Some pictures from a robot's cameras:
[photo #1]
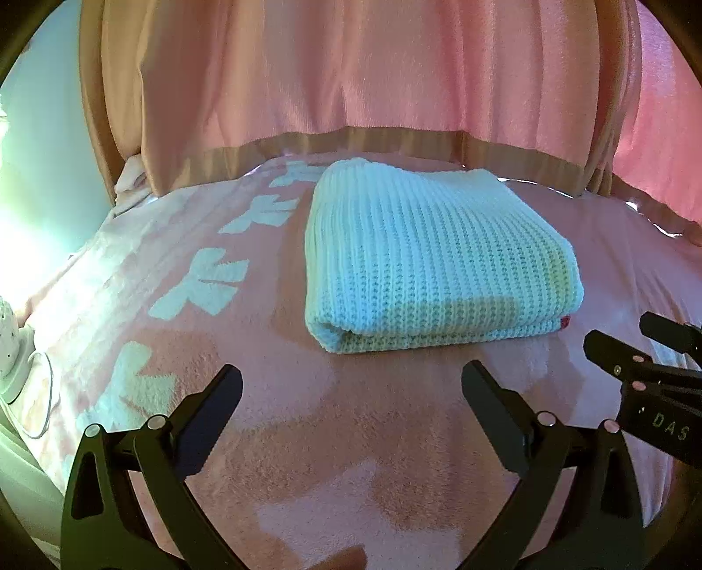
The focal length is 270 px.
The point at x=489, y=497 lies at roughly 116 millimetres from the camera.
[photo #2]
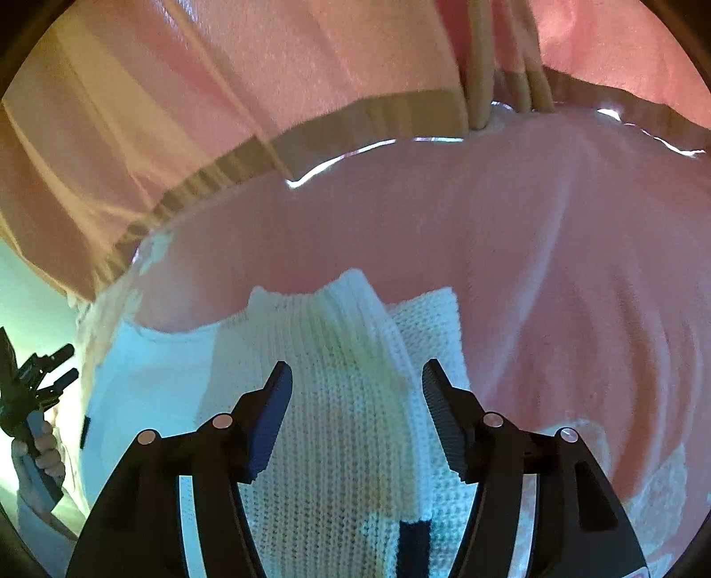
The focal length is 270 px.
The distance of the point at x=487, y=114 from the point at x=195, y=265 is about 463 millimetres.
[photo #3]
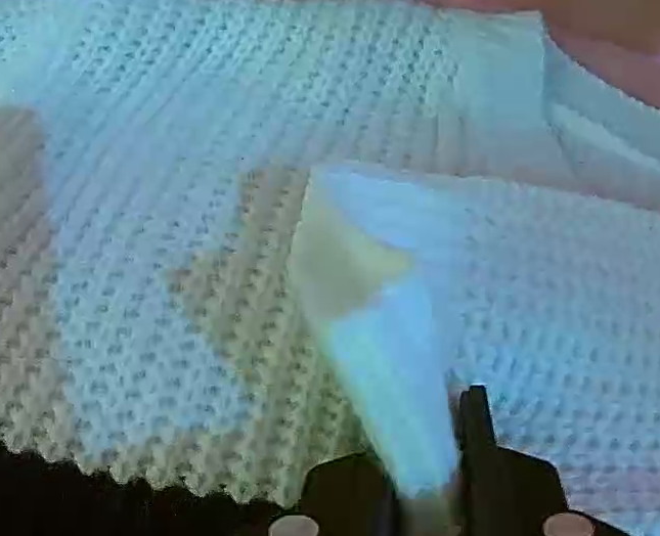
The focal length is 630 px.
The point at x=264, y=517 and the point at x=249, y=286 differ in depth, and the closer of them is the point at x=264, y=517.
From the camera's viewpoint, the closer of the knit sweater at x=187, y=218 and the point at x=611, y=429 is the point at x=611, y=429.
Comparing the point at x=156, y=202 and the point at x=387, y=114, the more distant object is the point at x=387, y=114.
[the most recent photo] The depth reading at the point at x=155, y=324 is 128 millimetres.
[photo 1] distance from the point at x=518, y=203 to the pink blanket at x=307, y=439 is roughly 275 millimetres
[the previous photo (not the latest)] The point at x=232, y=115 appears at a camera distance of 306 millimetres.
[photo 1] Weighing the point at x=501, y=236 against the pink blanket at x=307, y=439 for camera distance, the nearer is the pink blanket at x=307, y=439.
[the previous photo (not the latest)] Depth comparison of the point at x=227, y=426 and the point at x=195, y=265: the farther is the point at x=195, y=265.
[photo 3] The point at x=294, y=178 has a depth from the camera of 154 millimetres.
